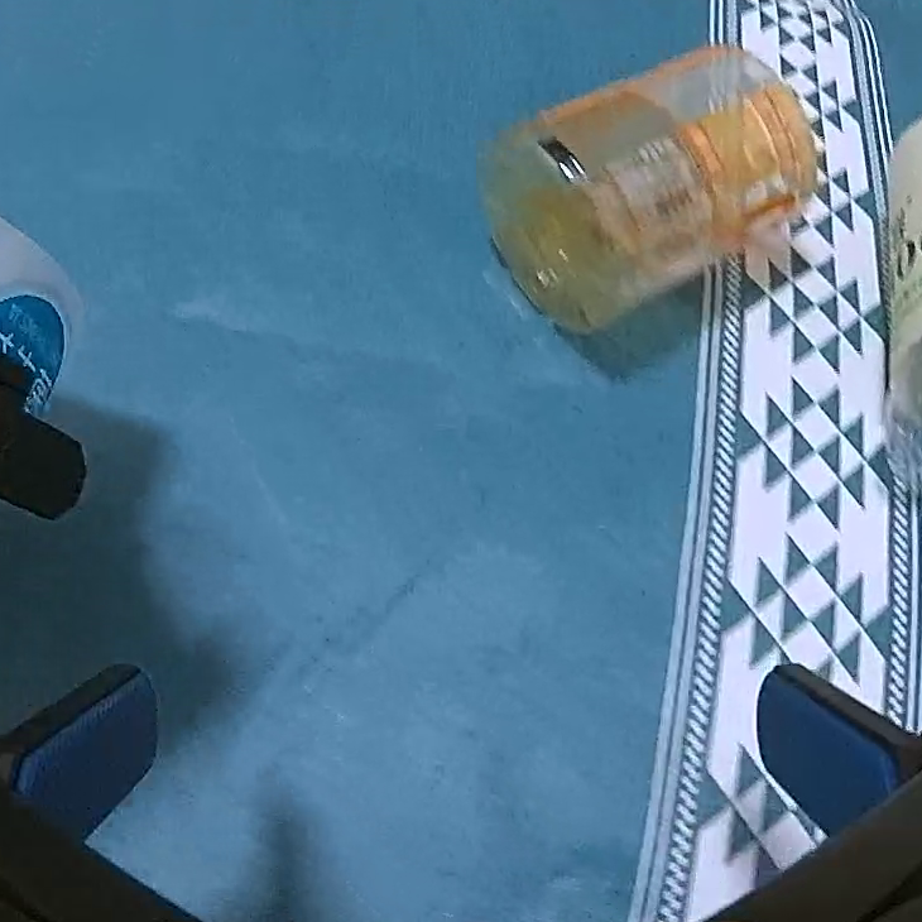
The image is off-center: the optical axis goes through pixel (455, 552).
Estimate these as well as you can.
Operator: Give me the signed offset of the orange-labelled cup from the camera along each of the axes x right, y down, z forward, in centimetres.
Robot: (4.8, -6.7, 22.1)
